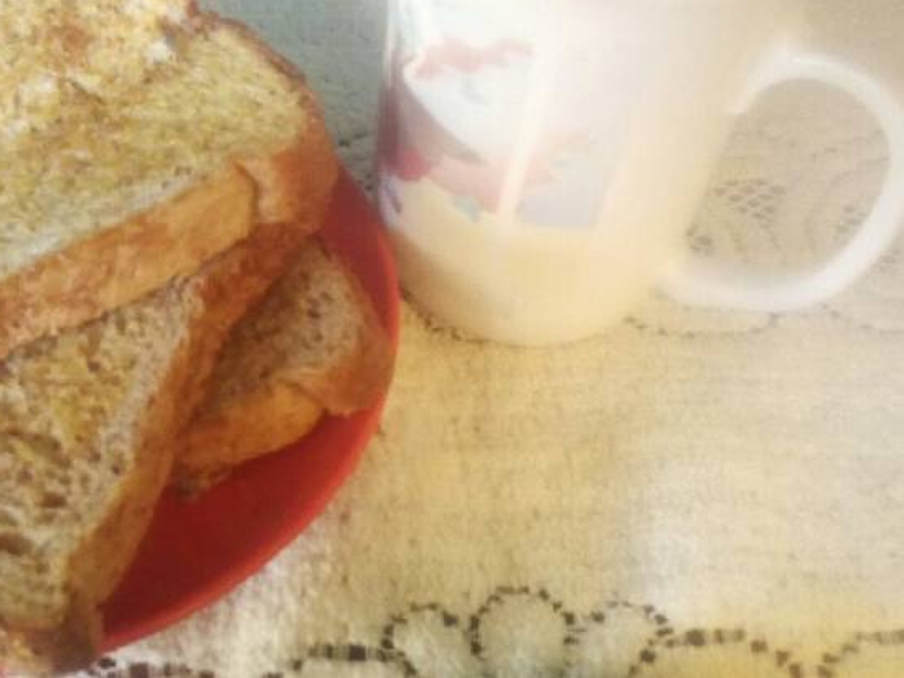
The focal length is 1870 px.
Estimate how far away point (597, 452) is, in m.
0.339
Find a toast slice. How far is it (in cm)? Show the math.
Location: (289, 370)
Endpoints: (180, 489), (362, 287)
Size in pixels = √((362 − 180)² + (489 − 287)²) = 272 px
Physical size ≈ 4.8 cm
Depth = focal length × physical size / size in pixels = 1870 × 4.8 / 272 = 33.0 cm
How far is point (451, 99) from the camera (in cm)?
33.0
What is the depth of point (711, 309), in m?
0.365
